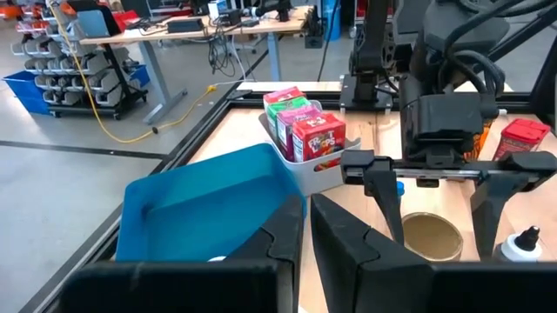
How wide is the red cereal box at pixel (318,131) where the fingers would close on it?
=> approx. 3.3 inches
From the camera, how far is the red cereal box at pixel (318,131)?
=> approx. 16.6 inches
